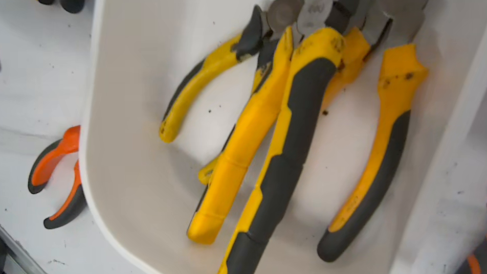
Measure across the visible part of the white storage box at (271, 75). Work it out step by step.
Real size ≈ 16.3 cm
Edge pixels: (93, 55), (480, 99)
Apparent size = √((480 - 93)² + (99 - 55)²) = 389 px
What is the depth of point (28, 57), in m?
0.301
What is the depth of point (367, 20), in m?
0.159
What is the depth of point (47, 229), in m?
0.317
